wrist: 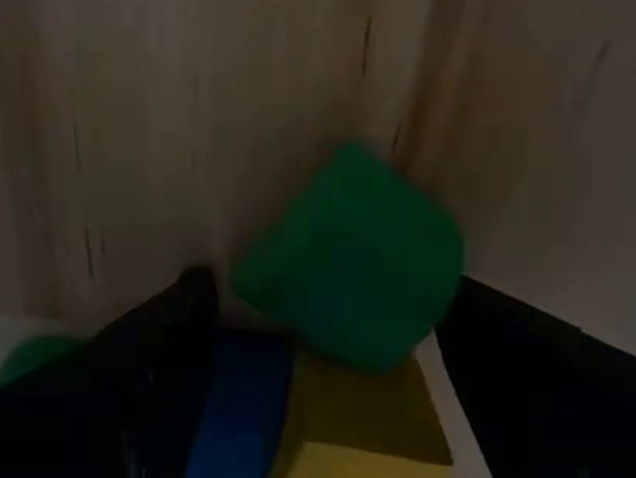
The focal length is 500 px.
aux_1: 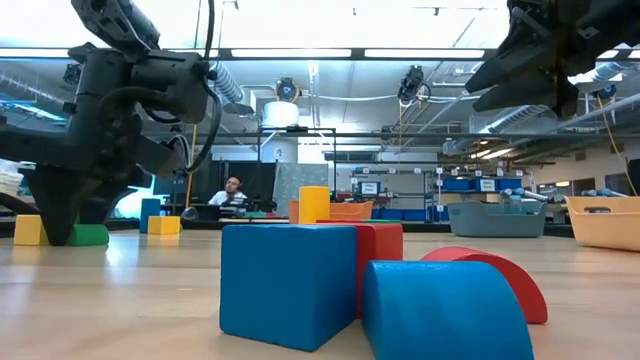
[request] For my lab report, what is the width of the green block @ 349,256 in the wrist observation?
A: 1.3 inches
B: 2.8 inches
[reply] A
